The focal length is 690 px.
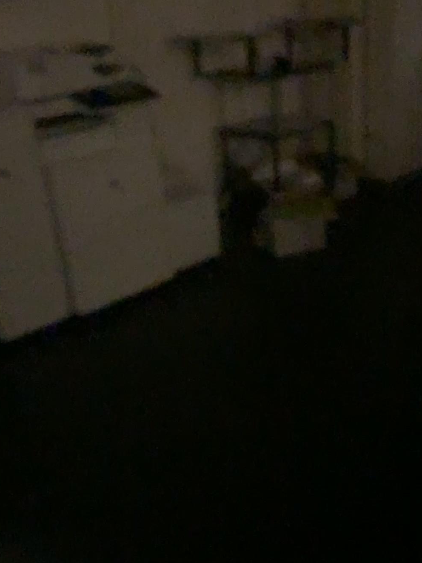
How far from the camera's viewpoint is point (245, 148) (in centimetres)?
476

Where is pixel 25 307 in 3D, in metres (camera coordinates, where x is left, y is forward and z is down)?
(0.83, 3.14, 0.12)

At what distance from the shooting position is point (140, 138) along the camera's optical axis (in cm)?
324

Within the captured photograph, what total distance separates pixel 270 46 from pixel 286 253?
62.1 inches

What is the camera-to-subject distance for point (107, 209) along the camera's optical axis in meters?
3.22

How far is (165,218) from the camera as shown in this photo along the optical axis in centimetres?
350

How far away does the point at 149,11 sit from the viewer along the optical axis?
13.1ft

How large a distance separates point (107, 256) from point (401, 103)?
7.90ft

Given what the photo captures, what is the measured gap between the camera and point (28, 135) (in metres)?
2.93

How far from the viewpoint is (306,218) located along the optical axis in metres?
3.76

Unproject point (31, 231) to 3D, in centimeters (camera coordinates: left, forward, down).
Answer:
(78, 302, -22)

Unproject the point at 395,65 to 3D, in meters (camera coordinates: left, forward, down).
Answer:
(-1.18, 4.41, -1.38)

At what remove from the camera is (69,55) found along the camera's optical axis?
341cm

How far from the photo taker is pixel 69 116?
3.07m
